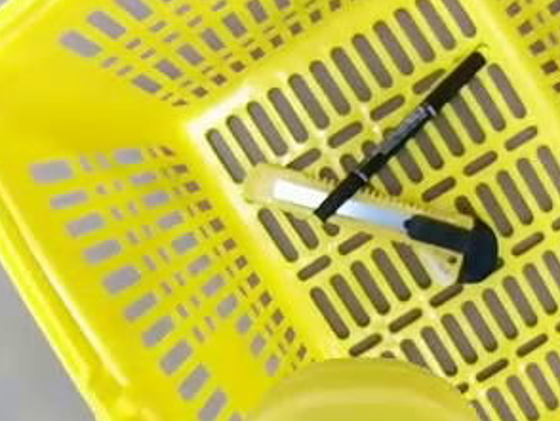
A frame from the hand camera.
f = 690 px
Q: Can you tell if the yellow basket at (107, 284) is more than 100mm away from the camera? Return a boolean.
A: true
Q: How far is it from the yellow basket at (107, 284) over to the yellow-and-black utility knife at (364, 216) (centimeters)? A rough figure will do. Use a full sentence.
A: The straight-line distance between the yellow basket at (107, 284) and the yellow-and-black utility knife at (364, 216) is 17cm.
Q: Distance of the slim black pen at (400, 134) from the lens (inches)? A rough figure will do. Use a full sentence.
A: Relative to the camera, the slim black pen at (400, 134) sits at a depth of 14in.
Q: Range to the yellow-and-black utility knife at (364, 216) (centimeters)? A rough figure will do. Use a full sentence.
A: Looking through the camera, the yellow-and-black utility knife at (364, 216) is about 37cm away.
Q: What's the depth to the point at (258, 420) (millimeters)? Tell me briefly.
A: The depth of the point at (258, 420) is 115mm.
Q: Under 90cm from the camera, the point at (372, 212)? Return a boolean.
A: true
